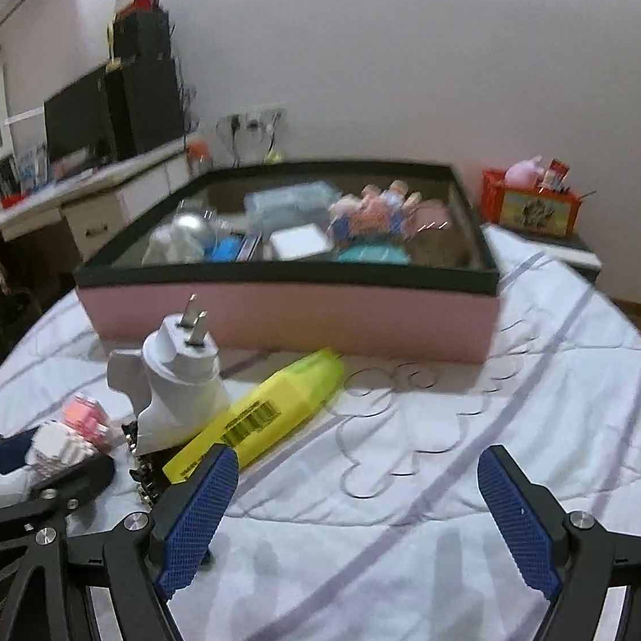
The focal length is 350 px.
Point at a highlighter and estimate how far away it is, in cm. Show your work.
Location: (259, 420)
Edges: (240, 399), (273, 444)
Apparent size = √((273 - 240)² + (444 - 399)²) = 56 px
True size ≈ 2.6 cm
Depth = focal length · true size / apparent size = 350 · 2.6 / 56 = 16.2 cm
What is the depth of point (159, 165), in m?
0.922
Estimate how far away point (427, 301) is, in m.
0.169
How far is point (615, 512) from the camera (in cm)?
11.7
